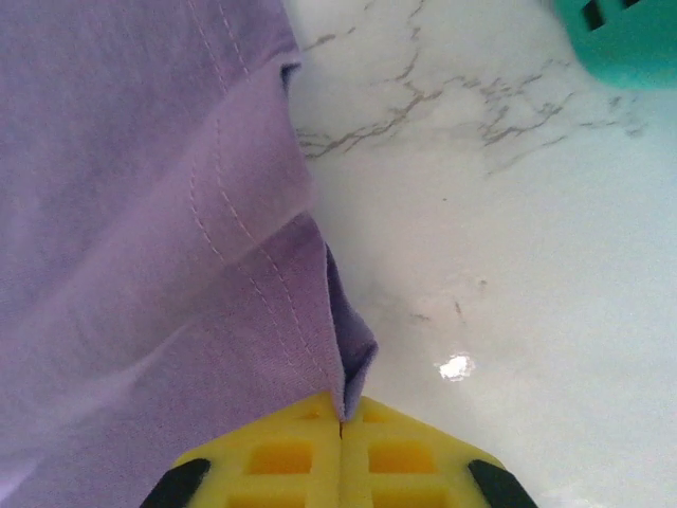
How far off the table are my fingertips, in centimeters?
approx. 2.2cm

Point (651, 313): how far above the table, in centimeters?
approx. 0.0cm

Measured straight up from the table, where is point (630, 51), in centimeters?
approx. 2.6cm

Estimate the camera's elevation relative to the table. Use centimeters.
approx. 11.0cm

